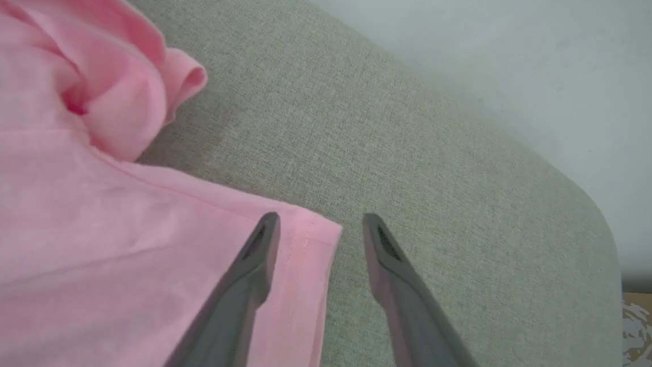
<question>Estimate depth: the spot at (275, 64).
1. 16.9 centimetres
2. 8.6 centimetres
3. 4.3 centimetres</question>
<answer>1</answer>
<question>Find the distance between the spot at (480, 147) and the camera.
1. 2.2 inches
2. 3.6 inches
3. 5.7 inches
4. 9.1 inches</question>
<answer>4</answer>
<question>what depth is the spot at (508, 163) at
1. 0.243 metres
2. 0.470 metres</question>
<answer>1</answer>
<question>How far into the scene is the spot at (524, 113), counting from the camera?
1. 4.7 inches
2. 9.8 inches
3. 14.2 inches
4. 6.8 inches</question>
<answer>3</answer>
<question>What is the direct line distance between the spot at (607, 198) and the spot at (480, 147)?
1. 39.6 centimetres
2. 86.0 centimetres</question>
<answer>1</answer>
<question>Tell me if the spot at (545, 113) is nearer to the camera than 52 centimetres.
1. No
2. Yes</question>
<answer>2</answer>
